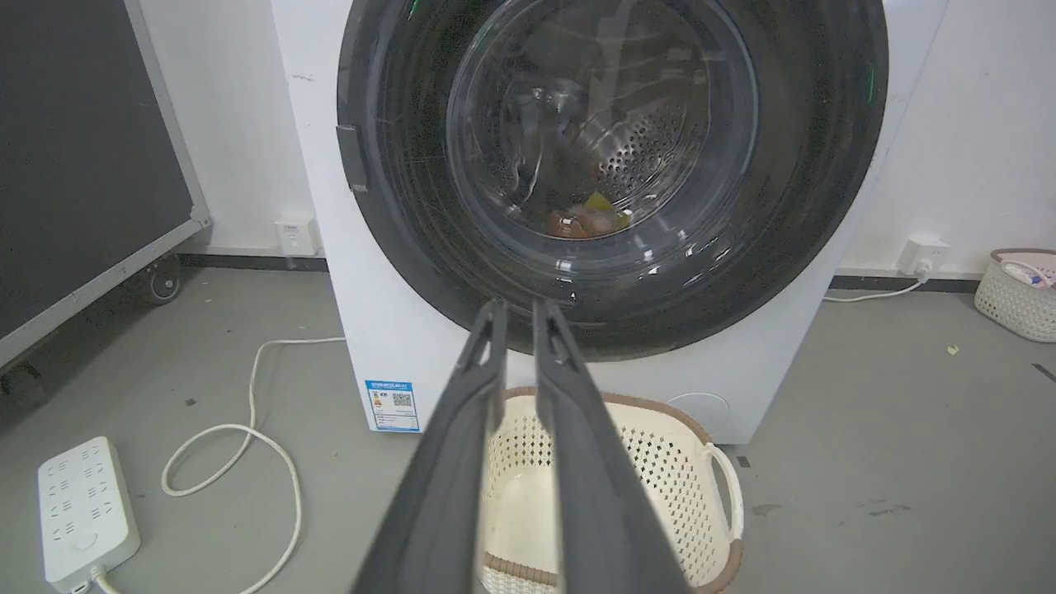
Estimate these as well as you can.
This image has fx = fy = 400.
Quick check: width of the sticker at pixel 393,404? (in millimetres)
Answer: About 69 mm
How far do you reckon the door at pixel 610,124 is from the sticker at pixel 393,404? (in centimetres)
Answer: About 49.2 cm
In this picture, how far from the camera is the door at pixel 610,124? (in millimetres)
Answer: About 432 mm
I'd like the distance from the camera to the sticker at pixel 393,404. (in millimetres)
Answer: About 609 mm
